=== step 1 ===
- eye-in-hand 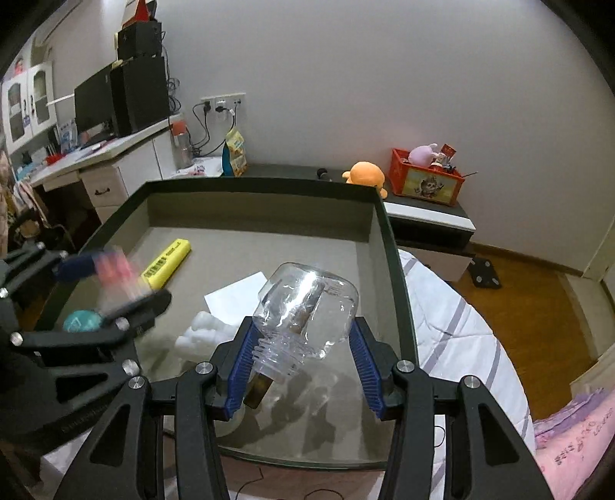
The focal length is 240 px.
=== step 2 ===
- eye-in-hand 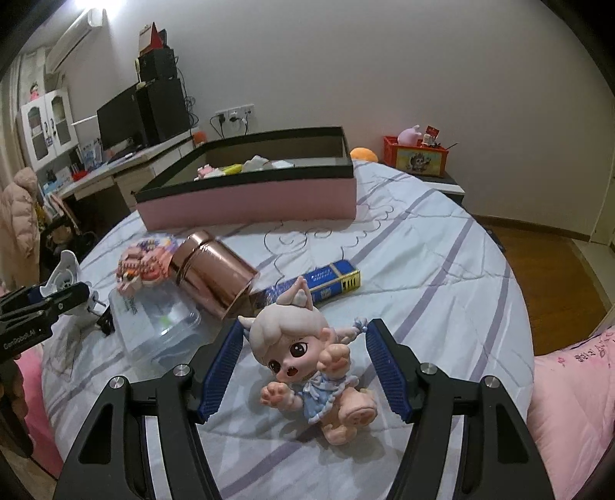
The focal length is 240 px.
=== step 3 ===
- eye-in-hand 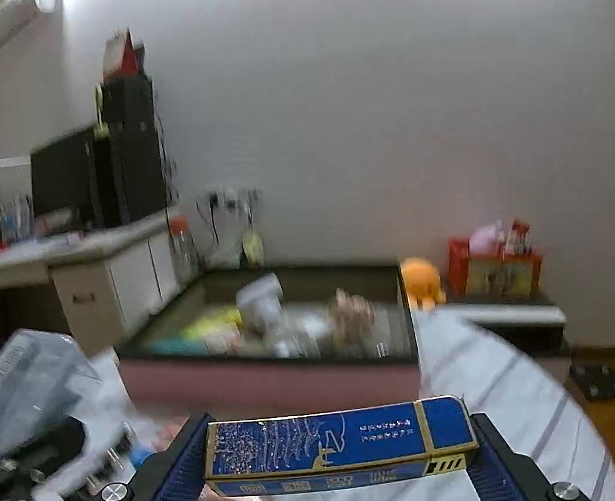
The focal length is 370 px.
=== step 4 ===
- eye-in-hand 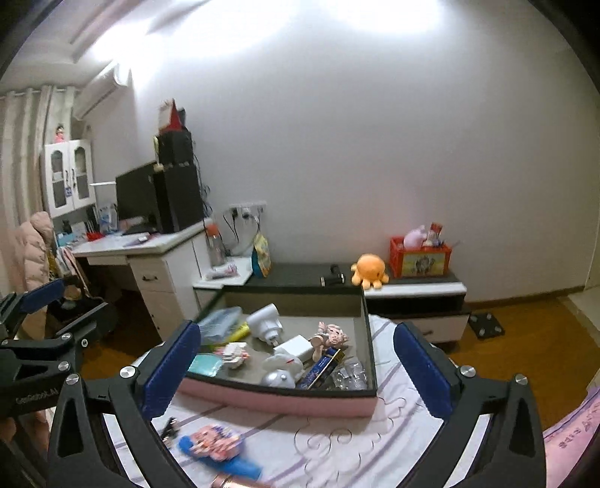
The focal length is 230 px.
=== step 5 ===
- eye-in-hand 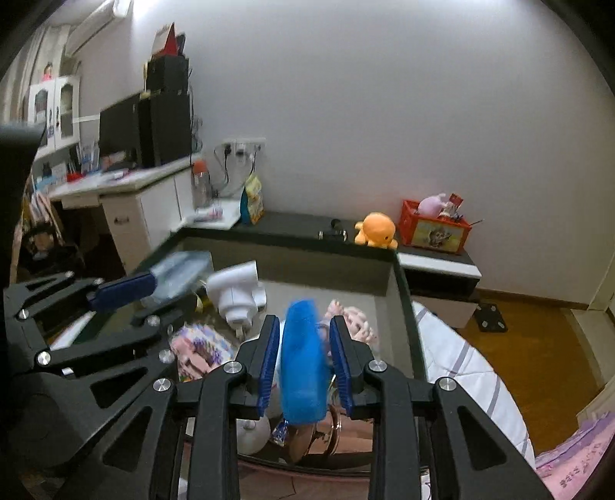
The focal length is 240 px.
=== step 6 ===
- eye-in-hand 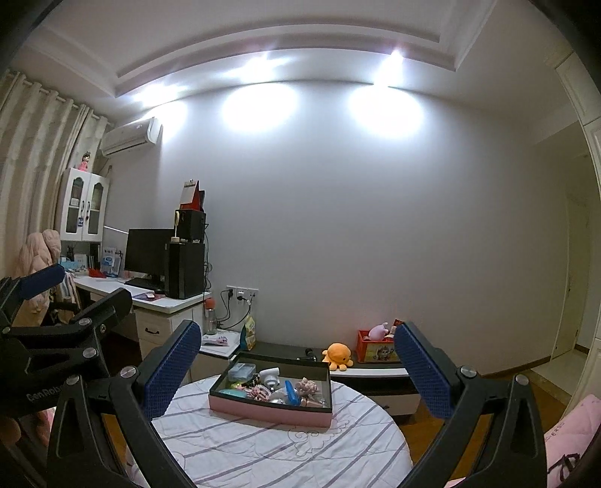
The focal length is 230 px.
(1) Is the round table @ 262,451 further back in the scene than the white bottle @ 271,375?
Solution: no
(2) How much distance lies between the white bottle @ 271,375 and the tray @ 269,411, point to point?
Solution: roughly 14.0 centimetres
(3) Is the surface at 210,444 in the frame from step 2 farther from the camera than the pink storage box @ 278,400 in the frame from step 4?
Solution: no
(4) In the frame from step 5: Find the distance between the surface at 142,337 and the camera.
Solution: roughly 7.9 centimetres
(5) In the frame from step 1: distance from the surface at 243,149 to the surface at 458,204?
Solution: roughly 108.2 centimetres
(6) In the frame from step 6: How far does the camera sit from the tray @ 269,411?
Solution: roughly 41.4 centimetres
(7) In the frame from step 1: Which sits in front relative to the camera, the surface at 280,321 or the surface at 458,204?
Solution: the surface at 280,321
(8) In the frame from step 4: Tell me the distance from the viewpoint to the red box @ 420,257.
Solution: roughly 106.7 centimetres
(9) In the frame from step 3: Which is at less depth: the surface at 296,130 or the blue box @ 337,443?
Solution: the blue box @ 337,443
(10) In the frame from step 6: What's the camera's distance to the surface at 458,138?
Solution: roughly 140.2 centimetres
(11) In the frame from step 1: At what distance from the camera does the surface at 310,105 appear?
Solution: roughly 90.4 centimetres
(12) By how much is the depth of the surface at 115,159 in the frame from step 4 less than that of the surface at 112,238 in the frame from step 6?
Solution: 38.6 centimetres
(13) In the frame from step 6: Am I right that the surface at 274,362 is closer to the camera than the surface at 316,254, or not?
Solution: yes
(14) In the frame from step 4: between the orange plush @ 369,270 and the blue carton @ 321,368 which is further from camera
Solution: the orange plush
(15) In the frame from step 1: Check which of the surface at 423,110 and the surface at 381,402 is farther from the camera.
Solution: the surface at 423,110
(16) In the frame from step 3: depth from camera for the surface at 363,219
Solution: roughly 139.3 centimetres
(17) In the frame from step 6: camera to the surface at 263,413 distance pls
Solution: roughly 41.5 centimetres
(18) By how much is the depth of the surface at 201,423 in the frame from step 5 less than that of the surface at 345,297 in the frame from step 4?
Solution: 36.2 centimetres
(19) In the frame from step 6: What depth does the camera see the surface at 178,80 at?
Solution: roughly 141.7 centimetres
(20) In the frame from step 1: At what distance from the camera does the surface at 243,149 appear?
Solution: roughly 102.6 centimetres
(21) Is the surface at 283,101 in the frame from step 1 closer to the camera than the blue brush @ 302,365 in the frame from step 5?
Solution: no
